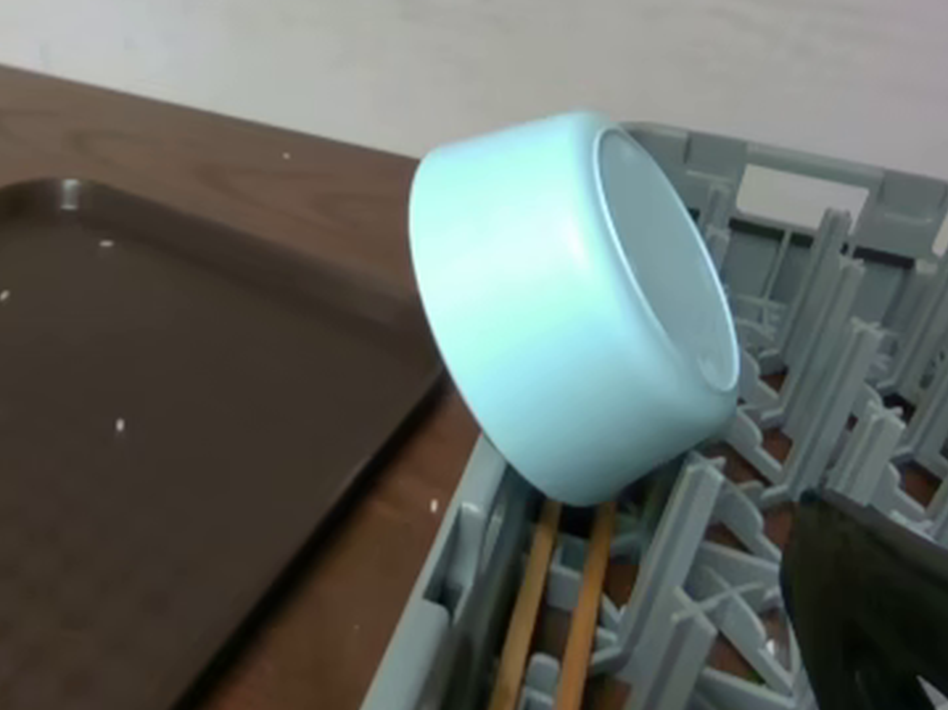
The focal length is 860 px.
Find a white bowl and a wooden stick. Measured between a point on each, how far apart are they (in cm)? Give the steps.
White bowl: at (563, 270), depth ≈ 21.2 cm
Wooden stick: at (510, 666), depth ≈ 25.4 cm
Offset across the image ≈ 11.9 cm
Depth offset = 25.4 − 21.2 = 4.2 cm
Distance = √(offset across the image² + depth offset²) = √(11.9² + 4.2²) = 12.6 cm
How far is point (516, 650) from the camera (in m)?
0.259
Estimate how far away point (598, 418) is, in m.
0.214
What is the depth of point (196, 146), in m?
0.641
